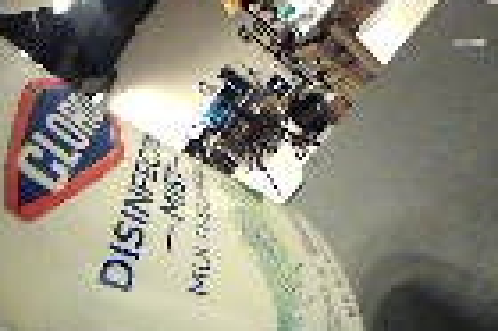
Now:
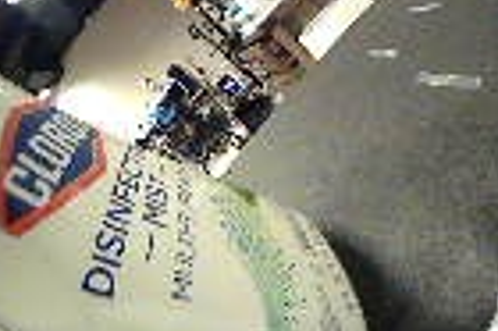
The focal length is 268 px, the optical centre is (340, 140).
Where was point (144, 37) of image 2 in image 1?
[197, 40]
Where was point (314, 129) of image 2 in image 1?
[407, 115]
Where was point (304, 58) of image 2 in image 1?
[361, 54]
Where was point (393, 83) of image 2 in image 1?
[487, 70]
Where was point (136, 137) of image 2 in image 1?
[190, 136]
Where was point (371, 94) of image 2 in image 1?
[465, 80]
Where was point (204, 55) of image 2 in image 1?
[254, 55]
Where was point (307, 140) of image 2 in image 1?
[401, 125]
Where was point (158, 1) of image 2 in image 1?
[209, 5]
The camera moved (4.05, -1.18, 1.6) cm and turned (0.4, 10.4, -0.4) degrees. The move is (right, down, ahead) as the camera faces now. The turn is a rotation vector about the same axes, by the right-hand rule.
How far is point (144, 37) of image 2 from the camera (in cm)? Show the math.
Match in image 1: (197, 40)
Lens distortion: too large to triangulate
Depth by eye ≈ 456.9 cm
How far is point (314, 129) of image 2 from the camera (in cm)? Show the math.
Match in image 1: (407, 115)
Lens distortion: small
Corrected for the turn = (407, 115) rotated by (-0.4, -10.4, 0.4) degrees = (357, 118)
Shift in x = 357 − 314 = 43 px
Pixels from centre = 357 − 340 = 17 px
Depth = (focal length × move right − pixels from centre × move ahead) ÷ shift = (268 × 4.05 − 17 × 1.6) ÷ 43 = (1085.4 − 27.2) ÷ 43 = 1058.2 ÷ 43 = 24.6 cm
